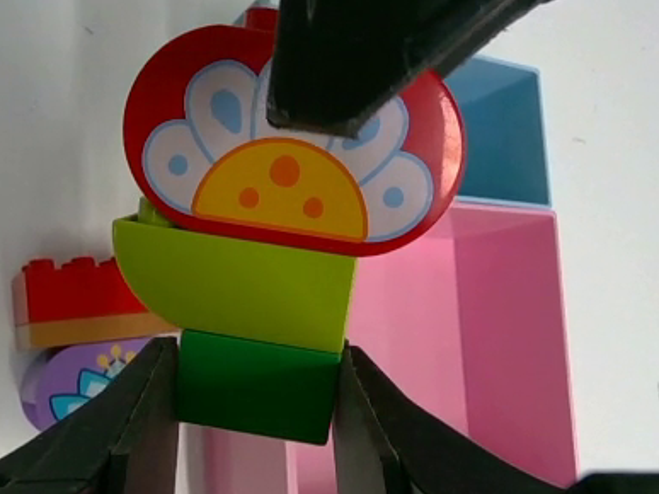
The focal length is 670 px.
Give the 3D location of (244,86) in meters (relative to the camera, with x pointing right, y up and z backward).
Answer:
(-0.015, 0.029, -0.120)

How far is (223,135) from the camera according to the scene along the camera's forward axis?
0.12 metres

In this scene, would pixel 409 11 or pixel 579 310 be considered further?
pixel 579 310

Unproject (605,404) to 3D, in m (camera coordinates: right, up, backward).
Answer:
(0.185, -0.106, -0.466)

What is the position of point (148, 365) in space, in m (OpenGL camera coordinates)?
(-0.034, -0.022, -0.122)

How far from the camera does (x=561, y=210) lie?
1.538ft

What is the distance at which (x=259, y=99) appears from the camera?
121 millimetres

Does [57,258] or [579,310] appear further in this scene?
[579,310]

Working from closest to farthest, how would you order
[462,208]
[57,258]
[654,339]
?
[57,258]
[462,208]
[654,339]

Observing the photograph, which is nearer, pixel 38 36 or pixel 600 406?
pixel 38 36

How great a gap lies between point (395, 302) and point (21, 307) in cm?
19.8

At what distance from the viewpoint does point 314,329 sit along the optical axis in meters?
0.13

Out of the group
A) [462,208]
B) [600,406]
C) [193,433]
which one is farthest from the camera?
[600,406]

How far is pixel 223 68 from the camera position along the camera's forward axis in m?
0.12

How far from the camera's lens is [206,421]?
130mm

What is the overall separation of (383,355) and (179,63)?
26.3 cm

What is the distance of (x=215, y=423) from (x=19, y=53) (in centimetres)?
21.5

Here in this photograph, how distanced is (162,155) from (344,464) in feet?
0.21

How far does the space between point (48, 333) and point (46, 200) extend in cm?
6.4

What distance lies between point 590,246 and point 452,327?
149 millimetres

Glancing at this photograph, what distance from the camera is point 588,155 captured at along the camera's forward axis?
1.628 ft

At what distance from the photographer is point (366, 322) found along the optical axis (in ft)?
1.17

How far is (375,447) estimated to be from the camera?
0.288ft
